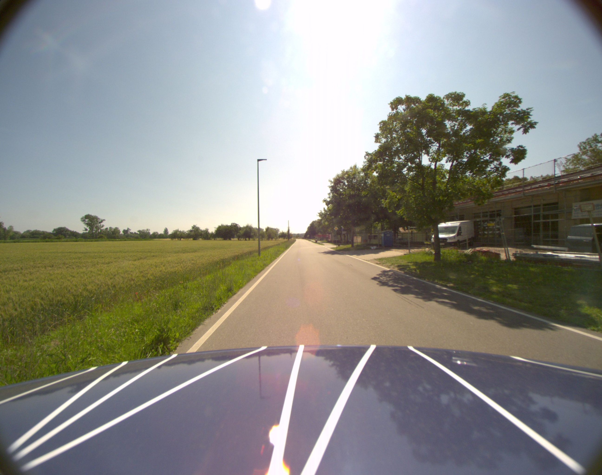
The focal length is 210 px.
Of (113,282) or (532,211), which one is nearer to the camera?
(113,282)

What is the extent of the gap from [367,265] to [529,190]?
15228 millimetres

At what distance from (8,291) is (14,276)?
13.0 feet

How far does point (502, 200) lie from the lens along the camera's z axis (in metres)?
18.4

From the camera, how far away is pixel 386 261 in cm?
1373

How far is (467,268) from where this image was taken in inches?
355

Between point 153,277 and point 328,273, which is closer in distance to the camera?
point 153,277

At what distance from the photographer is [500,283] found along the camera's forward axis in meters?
6.75

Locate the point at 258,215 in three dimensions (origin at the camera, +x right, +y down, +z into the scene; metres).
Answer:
(-3.67, -2.00, 17.64)

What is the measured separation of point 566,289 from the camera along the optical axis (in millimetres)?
5481

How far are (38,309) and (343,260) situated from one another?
1410cm

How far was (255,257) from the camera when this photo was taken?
56.5 feet

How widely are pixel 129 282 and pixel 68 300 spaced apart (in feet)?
5.58

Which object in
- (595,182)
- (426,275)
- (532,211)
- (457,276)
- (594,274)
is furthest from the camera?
(532,211)

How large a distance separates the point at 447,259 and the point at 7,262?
81.3 ft

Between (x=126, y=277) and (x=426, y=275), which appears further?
(x=426, y=275)

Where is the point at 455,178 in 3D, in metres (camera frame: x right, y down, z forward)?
(6.86, -2.74, 9.44)

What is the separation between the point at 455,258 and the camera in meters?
10.6

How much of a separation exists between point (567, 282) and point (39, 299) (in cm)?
1298

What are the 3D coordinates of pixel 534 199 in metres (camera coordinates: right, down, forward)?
(19.74, -3.41, 17.94)

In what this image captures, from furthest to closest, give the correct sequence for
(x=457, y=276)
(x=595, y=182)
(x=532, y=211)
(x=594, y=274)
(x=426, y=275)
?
(x=532, y=211)
(x=595, y=182)
(x=426, y=275)
(x=457, y=276)
(x=594, y=274)

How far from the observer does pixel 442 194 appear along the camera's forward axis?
991 centimetres

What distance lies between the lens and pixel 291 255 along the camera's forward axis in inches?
827
